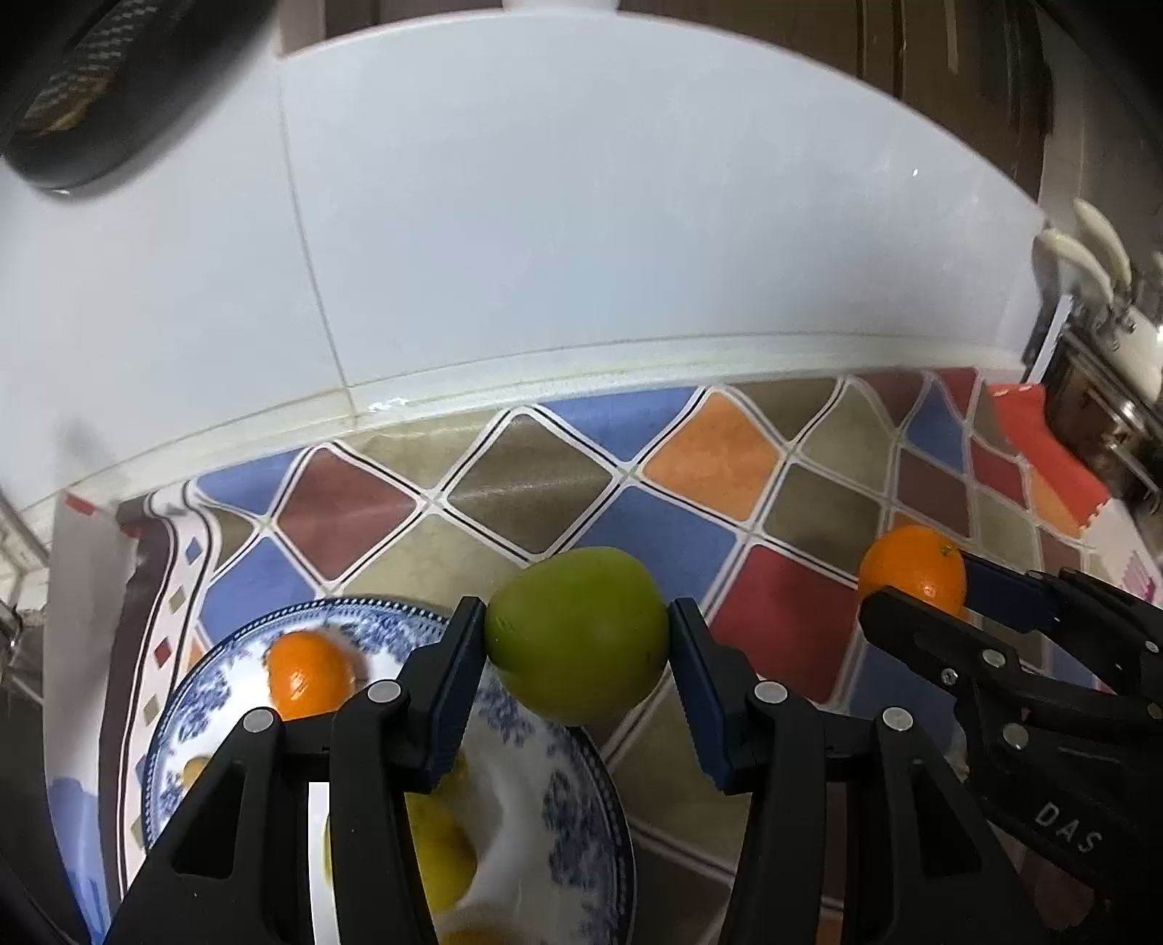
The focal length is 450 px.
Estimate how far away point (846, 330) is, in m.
0.264
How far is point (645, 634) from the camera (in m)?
0.109
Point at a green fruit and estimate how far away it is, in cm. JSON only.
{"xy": [575, 634], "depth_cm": 10.4}
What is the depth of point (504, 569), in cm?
20.8
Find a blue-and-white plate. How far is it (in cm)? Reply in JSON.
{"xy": [538, 808], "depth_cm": 12.7}
